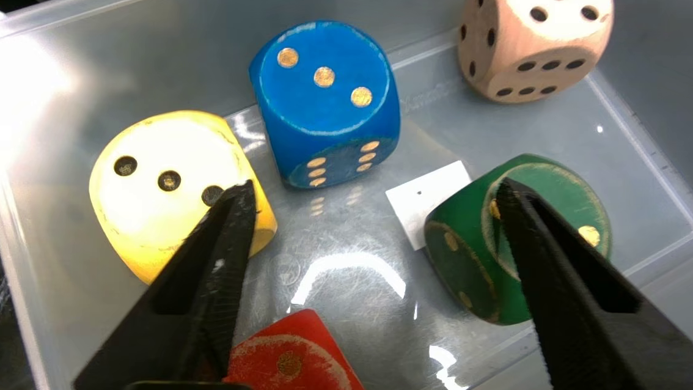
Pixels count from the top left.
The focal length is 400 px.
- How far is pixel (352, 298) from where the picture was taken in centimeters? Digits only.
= 18.0
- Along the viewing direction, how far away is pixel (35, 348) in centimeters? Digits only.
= 10.9
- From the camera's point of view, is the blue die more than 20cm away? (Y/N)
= N
